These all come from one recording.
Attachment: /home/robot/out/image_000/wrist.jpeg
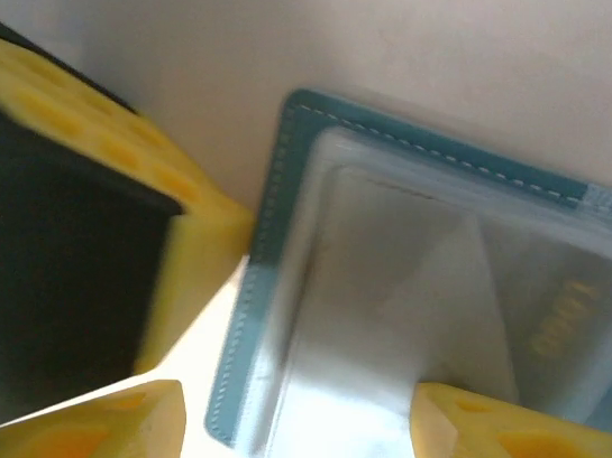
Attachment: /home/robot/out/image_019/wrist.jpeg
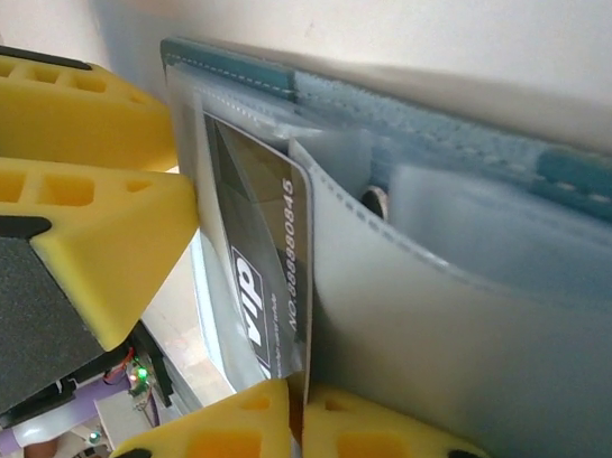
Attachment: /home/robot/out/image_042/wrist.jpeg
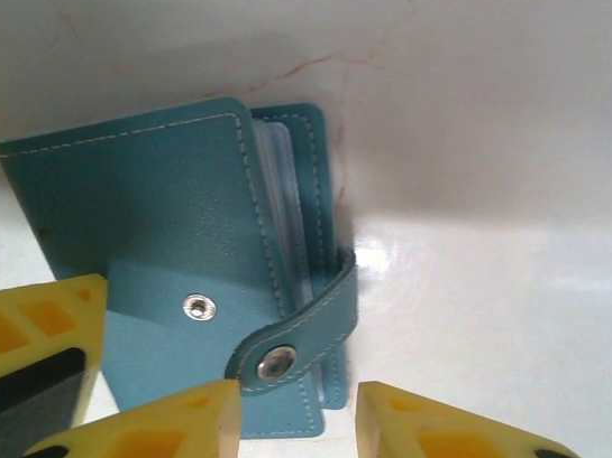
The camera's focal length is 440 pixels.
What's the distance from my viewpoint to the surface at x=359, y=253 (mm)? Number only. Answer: 131
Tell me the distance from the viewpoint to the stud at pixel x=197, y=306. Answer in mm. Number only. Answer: 117
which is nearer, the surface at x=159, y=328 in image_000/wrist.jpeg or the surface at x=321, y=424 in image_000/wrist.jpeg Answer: surface at x=159, y=328 in image_000/wrist.jpeg
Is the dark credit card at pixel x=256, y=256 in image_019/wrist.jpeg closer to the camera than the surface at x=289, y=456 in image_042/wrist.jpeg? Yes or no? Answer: yes
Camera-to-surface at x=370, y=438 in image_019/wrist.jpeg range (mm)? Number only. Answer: 69
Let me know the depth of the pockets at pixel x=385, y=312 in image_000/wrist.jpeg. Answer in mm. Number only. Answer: 94
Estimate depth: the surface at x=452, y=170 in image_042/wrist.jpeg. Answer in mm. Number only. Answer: 118
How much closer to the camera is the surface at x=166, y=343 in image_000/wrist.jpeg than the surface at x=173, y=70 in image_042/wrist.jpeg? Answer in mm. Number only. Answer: 30
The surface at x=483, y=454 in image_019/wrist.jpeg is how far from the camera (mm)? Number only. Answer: 63
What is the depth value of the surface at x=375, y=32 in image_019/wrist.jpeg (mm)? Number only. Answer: 58
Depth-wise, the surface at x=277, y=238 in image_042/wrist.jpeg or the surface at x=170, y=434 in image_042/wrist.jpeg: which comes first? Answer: surface at x=170, y=434 in image_042/wrist.jpeg
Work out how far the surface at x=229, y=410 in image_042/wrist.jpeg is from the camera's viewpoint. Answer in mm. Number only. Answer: 81
